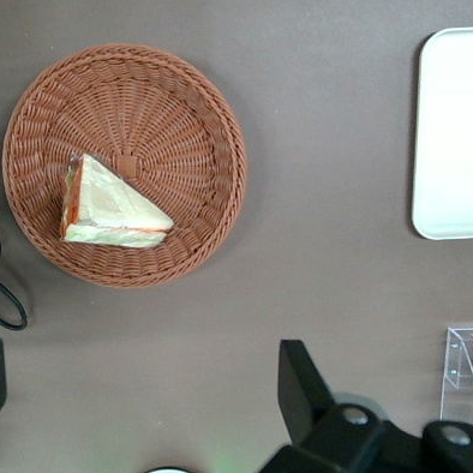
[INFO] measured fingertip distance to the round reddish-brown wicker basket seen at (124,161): 17 inches
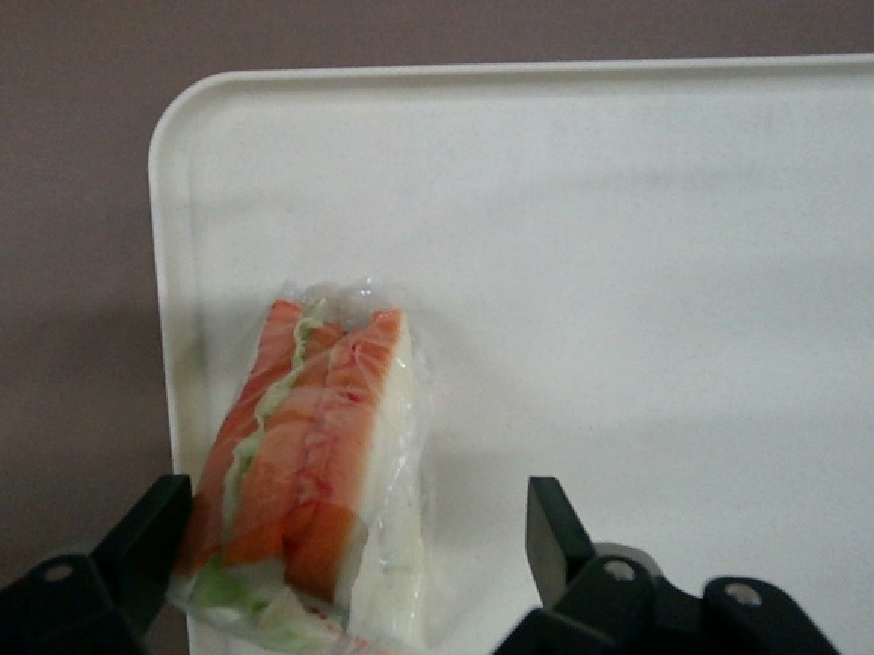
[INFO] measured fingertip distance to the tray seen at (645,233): 6 inches
